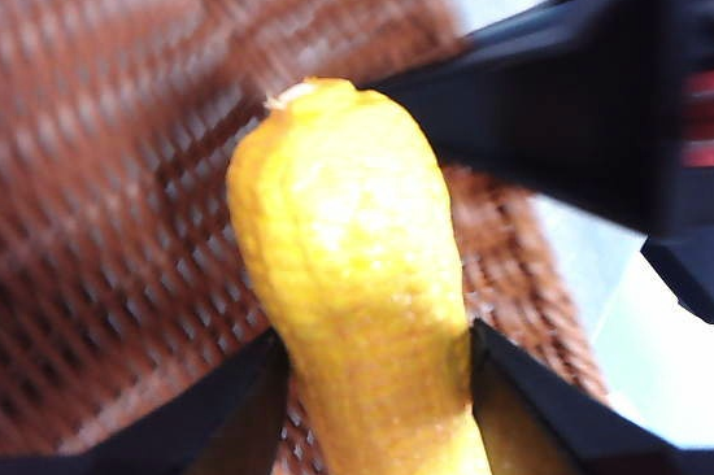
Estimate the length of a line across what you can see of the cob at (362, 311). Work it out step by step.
Real span ≈ 5.2 cm
Endpoints: (275, 327), (463, 294)
Span in pixels = √((463 - 275)² + (327 - 294)²) = 191 px
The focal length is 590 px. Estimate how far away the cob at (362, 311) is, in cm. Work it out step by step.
Distance = focal length × real span / span in pixels = 590 × 5.2 / 191 = 16.1 cm
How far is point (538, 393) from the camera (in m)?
0.13
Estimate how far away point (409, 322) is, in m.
0.15
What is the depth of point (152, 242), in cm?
22.7
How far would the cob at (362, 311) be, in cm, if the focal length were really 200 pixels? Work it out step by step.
Distance = focal length × real span / span in pixels = 200 × 5.2 / 191 = 5.4 cm
